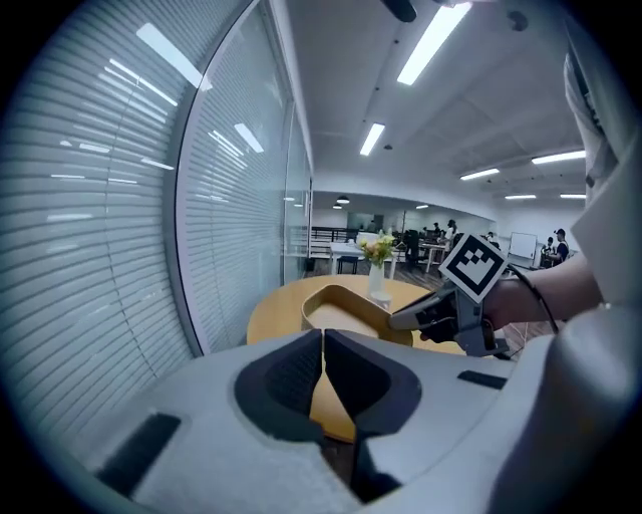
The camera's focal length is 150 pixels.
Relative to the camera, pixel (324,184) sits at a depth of 14 feet.
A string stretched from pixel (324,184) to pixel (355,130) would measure 6 feet.
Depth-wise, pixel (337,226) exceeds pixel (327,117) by 8 feet.
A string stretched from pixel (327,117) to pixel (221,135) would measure 11 feet.
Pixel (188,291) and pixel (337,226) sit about 17 feet from each other.
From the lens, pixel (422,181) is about 13 feet away.
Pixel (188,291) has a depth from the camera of 1 foot.
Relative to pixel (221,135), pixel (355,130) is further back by 9 feet.
